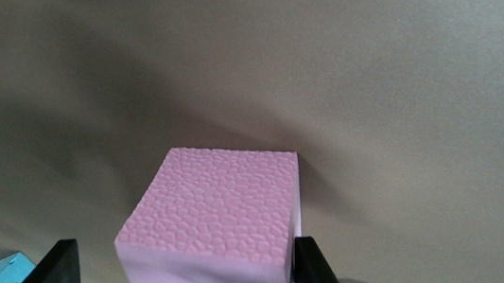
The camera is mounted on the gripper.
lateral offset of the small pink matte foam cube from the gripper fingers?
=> 8 millimeters right
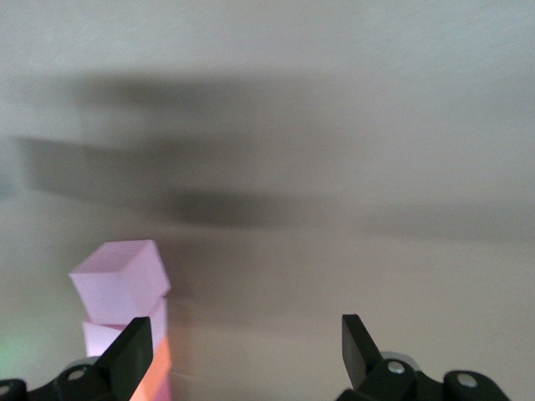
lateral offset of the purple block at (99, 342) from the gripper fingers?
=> 159 millimeters left
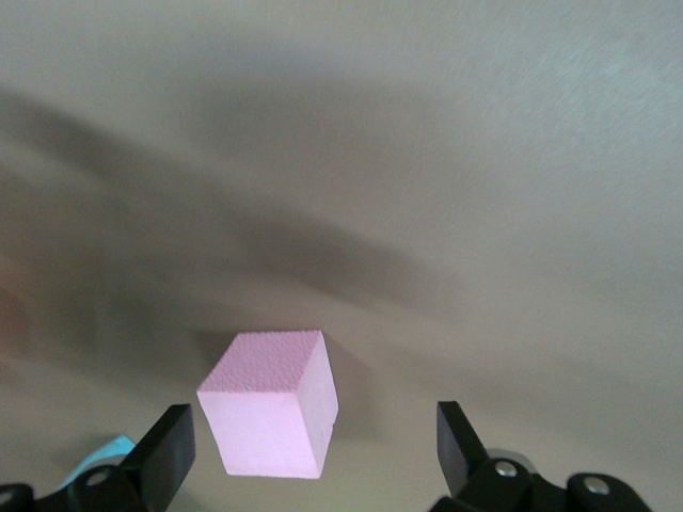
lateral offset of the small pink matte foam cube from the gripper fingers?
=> 28 millimeters left
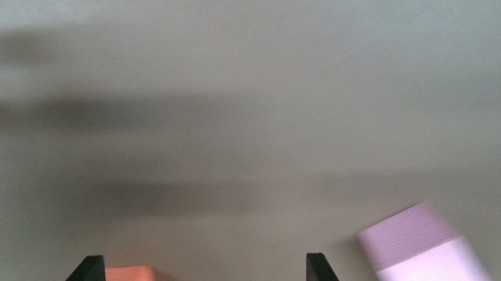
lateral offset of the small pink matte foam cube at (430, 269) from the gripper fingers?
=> 167 millimeters right
